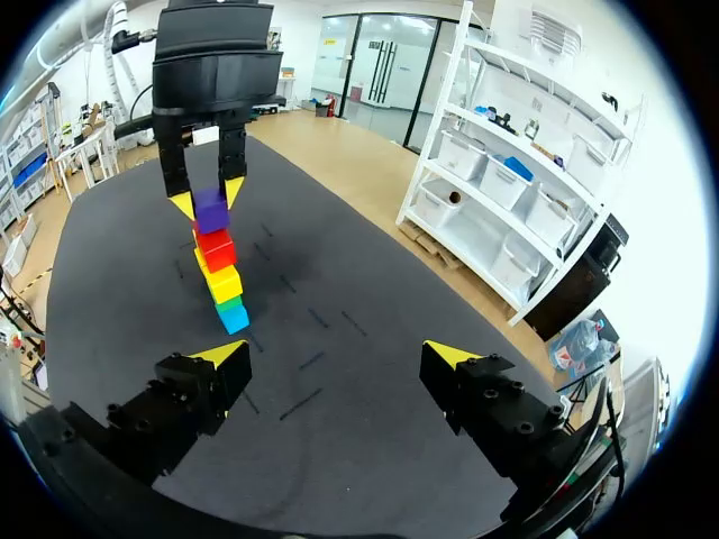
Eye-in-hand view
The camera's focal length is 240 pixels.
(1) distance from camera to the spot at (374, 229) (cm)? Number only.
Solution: 44.7
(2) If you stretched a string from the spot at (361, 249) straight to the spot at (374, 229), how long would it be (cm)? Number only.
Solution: 6.7
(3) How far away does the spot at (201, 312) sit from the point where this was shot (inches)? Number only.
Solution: 10.5
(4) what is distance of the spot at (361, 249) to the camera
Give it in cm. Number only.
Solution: 40.2
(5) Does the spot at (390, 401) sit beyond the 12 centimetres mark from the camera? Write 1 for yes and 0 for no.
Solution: 1
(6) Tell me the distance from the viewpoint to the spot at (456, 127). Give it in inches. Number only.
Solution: 55.7
